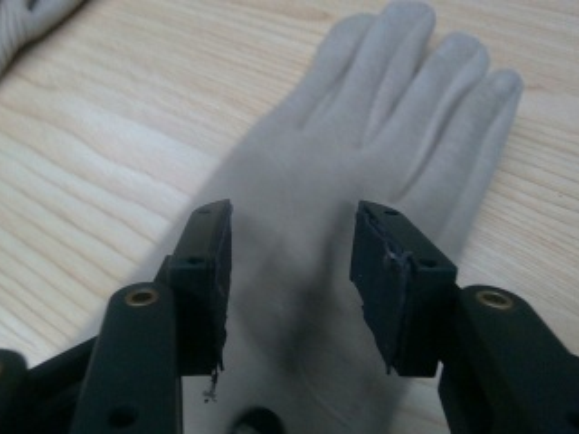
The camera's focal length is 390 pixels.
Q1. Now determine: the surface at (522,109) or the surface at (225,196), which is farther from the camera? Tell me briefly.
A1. That's the surface at (522,109).

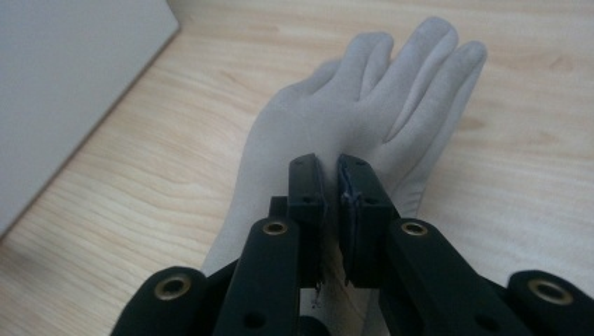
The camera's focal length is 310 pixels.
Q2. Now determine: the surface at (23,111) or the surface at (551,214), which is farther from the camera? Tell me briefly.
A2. That's the surface at (23,111).

